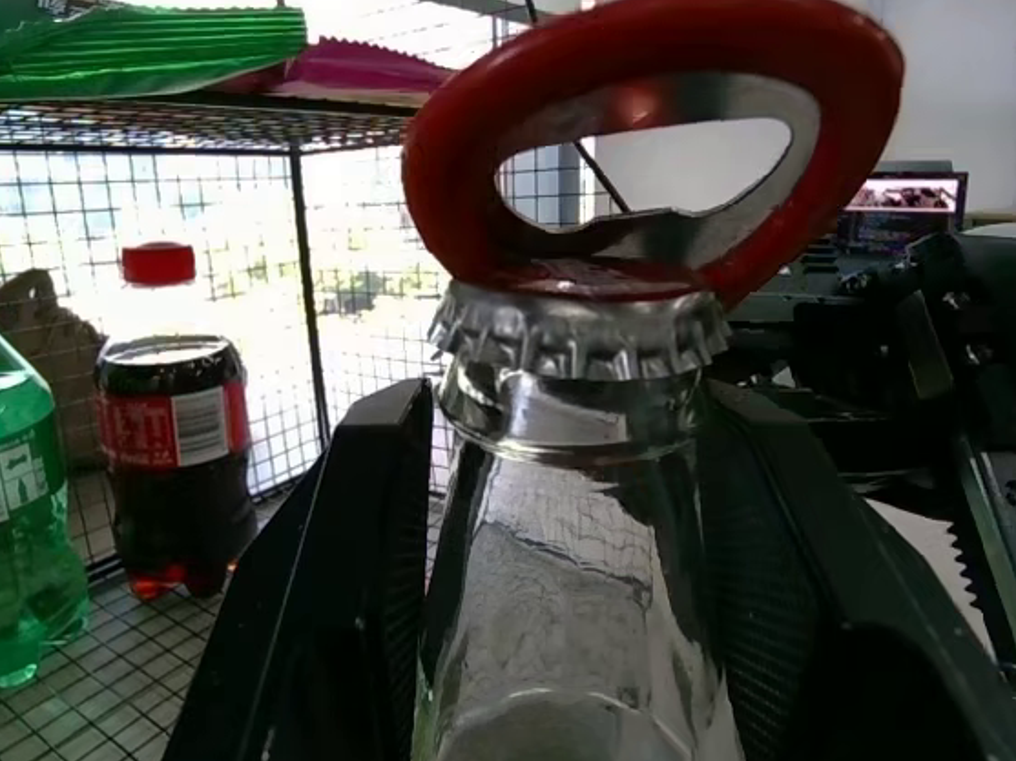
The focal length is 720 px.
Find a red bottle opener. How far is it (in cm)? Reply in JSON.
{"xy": [679, 57], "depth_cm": 5.3}
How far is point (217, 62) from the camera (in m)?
0.156
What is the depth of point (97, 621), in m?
0.312
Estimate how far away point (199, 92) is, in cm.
17.6
